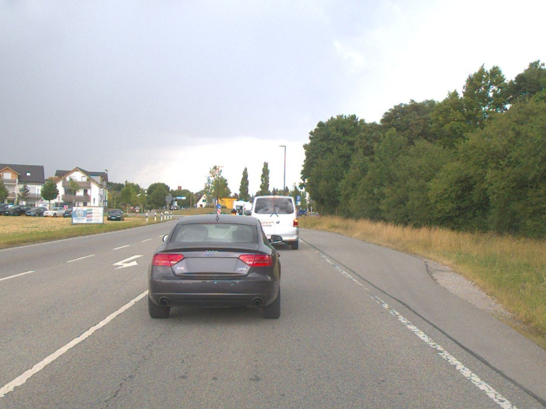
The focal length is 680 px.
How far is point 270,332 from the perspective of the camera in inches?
334

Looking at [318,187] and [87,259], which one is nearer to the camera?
[87,259]

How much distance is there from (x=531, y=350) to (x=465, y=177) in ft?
105

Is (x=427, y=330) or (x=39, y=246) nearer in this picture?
(x=427, y=330)

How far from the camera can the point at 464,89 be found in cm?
5605

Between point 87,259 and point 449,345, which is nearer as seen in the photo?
point 449,345

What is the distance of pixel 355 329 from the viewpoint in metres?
8.72

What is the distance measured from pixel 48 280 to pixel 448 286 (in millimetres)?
8610

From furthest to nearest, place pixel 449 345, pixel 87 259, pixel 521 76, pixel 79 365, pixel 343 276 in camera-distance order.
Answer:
pixel 521 76 > pixel 87 259 > pixel 343 276 > pixel 449 345 > pixel 79 365

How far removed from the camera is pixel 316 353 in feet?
24.0

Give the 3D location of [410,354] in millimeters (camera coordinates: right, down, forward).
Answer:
(1481, 1536, 7306)

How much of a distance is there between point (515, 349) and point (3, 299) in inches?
326

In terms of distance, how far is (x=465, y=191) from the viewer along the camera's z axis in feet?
126

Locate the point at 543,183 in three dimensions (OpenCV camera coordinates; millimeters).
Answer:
(12177, -912, 30425)

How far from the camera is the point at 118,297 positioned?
11788 millimetres

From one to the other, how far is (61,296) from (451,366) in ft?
24.5

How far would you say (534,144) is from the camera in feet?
90.0

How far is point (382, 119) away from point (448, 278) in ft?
198

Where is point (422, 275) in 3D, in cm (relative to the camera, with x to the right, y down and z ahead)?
(362, 163, 1644)

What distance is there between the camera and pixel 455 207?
3849 centimetres

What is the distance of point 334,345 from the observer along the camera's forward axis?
7669 millimetres

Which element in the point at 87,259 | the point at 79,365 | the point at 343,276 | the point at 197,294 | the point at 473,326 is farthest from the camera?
the point at 87,259

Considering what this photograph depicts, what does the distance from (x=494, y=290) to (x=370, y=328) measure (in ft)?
19.5
